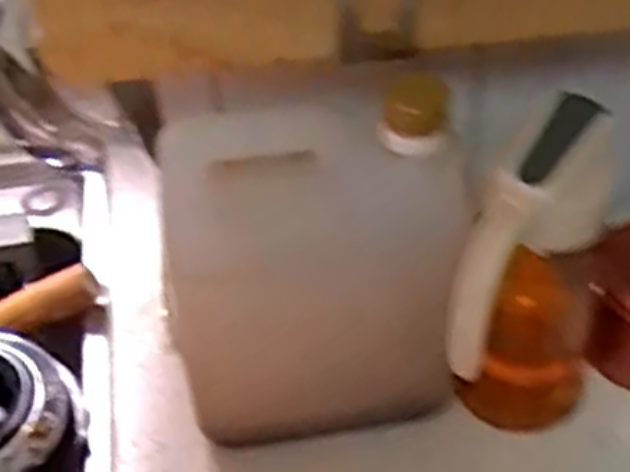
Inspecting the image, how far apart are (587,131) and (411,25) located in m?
0.103

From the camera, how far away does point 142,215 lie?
2.960 feet

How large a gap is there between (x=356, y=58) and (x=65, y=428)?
310mm

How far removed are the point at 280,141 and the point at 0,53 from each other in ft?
0.606

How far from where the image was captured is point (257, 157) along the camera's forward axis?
0.549 m

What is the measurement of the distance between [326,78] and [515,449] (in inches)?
10.29

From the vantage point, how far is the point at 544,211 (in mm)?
539

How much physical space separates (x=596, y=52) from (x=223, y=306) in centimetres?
24.7

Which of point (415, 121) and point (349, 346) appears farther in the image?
point (349, 346)

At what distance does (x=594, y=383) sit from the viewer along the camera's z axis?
2.176 ft

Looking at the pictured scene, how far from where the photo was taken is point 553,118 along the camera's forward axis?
21.29 inches

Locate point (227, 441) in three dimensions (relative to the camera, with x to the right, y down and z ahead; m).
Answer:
(-0.054, 0.127, 0.654)

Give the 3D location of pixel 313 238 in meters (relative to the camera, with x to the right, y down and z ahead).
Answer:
(-0.001, 0.002, 0.596)

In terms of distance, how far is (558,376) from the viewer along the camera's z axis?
64.4 centimetres

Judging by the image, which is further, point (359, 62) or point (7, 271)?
point (7, 271)

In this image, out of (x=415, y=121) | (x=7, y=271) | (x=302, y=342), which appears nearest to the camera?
(x=415, y=121)

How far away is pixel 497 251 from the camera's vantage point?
0.544 m

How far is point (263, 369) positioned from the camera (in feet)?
2.091

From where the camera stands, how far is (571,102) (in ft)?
1.780

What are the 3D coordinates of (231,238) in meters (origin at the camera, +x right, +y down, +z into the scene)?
(-0.045, 0.002, 0.585)

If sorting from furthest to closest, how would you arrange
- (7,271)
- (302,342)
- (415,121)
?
(7,271) > (302,342) > (415,121)

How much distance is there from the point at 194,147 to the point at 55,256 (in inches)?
13.15
